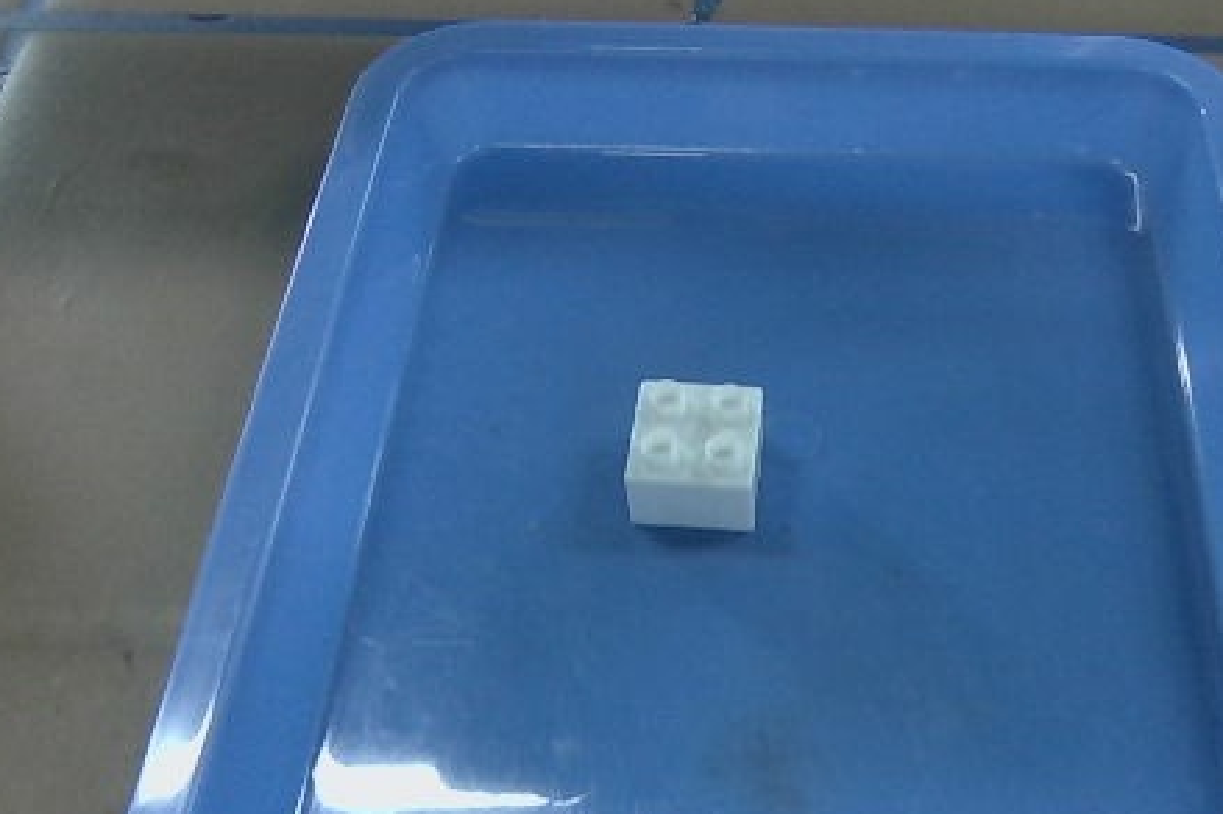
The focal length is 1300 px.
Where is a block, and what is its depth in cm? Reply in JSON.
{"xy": [697, 433], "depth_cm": 32.9}
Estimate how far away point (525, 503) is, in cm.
34.1
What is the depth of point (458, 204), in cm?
40.3
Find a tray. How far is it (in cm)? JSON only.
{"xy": [1032, 678], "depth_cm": 31.3}
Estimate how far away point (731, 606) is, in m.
0.324
